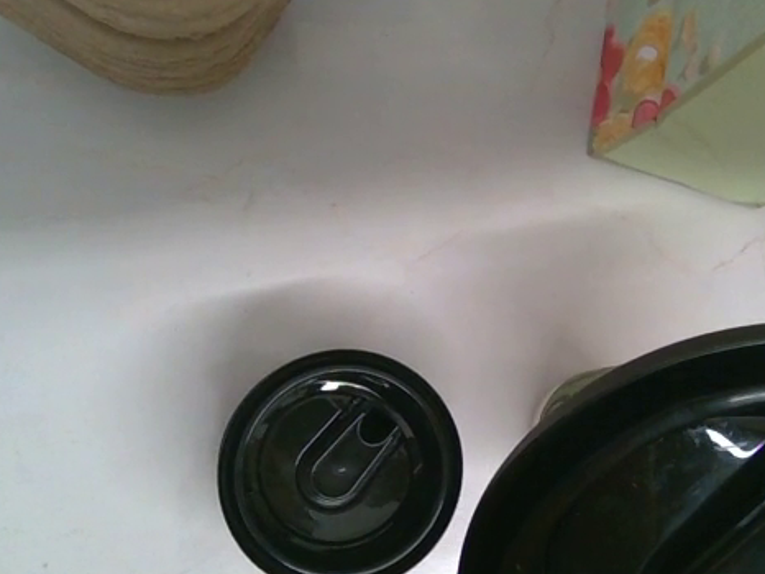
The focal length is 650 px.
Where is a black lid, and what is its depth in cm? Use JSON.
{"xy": [340, 450], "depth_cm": 25.1}
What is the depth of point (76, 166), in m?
0.26
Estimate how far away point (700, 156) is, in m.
0.30
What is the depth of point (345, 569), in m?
0.24
